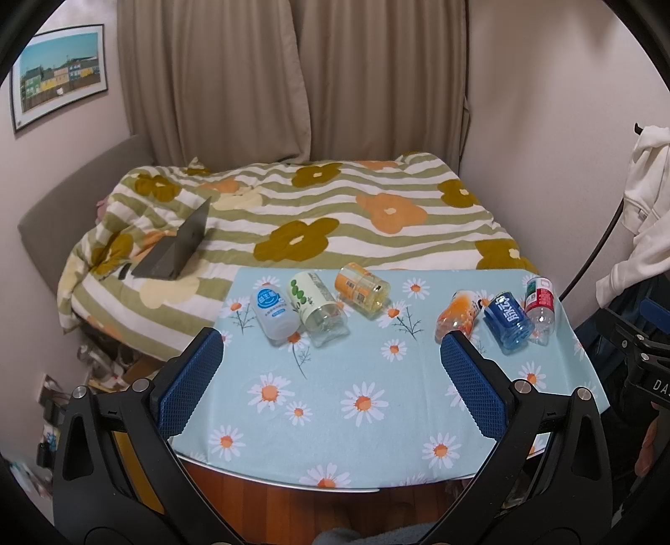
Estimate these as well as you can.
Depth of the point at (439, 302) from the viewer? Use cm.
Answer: 44.6 centimetres, roughly.
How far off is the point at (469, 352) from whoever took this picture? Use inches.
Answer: Depth: 3.4 inches.
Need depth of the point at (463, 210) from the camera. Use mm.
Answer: Approximately 993 millimetres.
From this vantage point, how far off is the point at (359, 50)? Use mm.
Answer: That's 1122 millimetres.
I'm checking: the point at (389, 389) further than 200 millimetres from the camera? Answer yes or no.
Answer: yes
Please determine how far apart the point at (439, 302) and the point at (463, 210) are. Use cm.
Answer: I get 71.3 centimetres.
